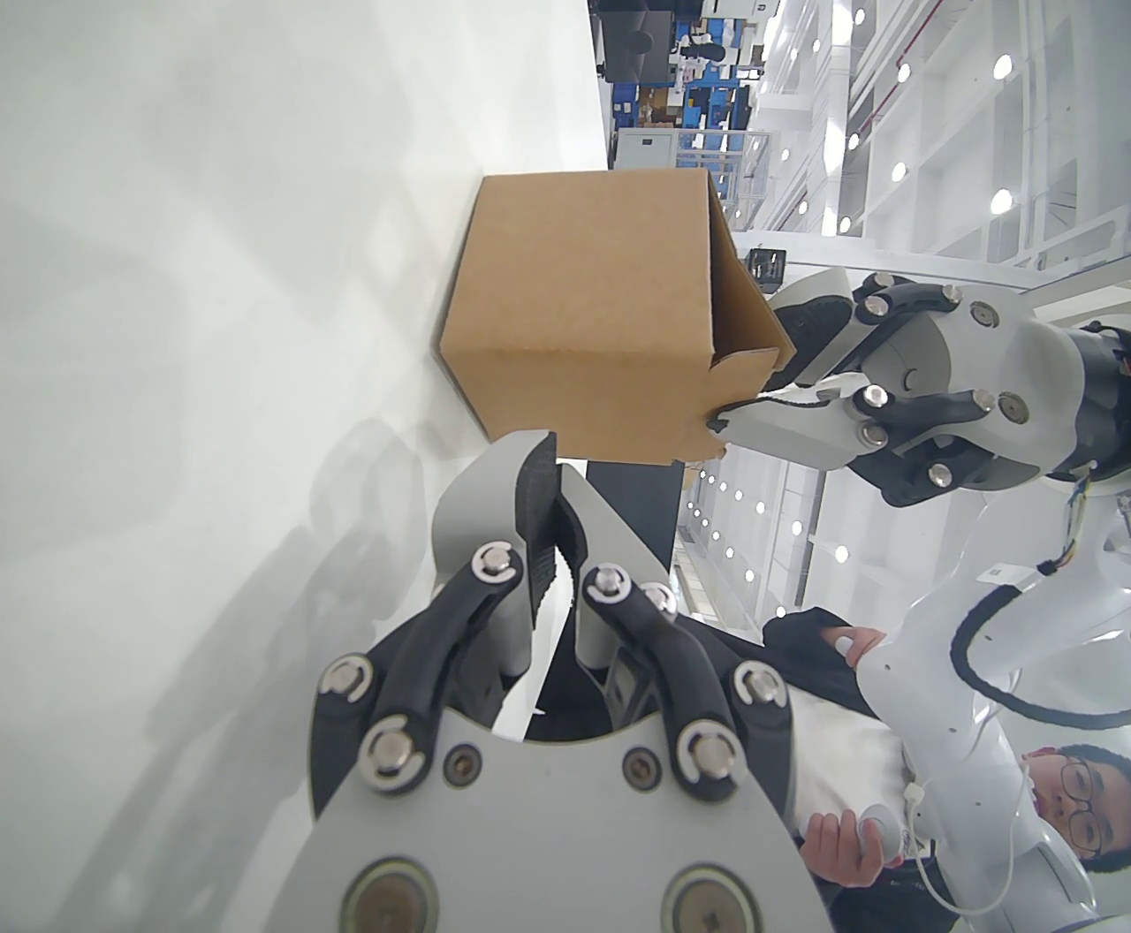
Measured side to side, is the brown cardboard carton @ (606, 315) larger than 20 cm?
no
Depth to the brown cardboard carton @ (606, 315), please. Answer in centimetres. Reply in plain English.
12.7 cm or so.
